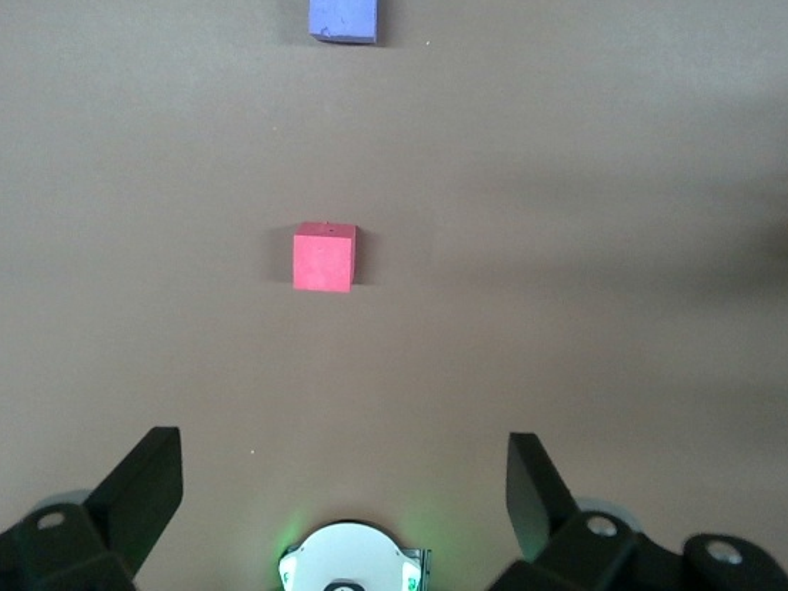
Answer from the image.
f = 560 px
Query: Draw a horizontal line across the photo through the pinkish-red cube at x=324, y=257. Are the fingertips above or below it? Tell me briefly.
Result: The fingertips appear below the pinkish-red cube at x=324, y=257 in the photo.
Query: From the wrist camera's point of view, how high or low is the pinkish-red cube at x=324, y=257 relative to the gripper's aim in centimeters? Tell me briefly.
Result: Should be 2.3 cm up.
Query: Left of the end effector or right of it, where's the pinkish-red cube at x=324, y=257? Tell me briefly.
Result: That's left.
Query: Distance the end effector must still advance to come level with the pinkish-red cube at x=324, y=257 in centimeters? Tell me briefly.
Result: 41.2 cm.
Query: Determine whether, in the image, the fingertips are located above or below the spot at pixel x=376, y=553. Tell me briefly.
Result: In the image, the fingertips are above the spot at pixel x=376, y=553.
